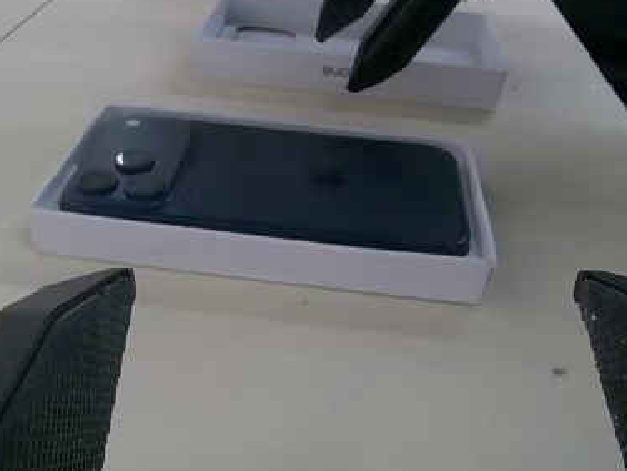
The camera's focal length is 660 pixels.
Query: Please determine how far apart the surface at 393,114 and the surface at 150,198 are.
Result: 7.1 in.
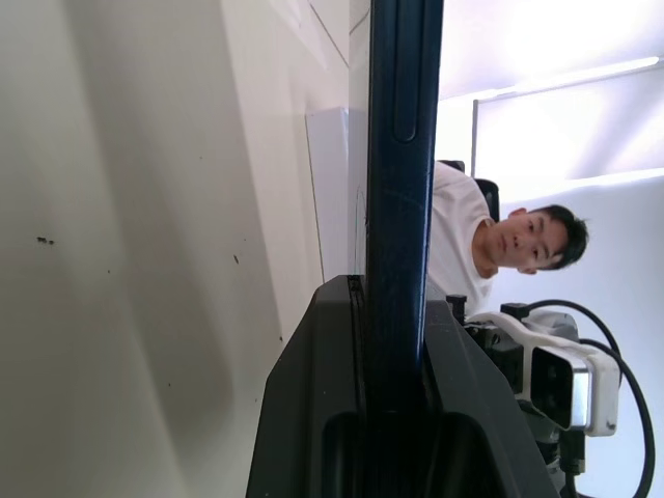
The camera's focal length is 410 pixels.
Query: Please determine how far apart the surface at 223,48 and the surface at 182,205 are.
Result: 3.0 in.
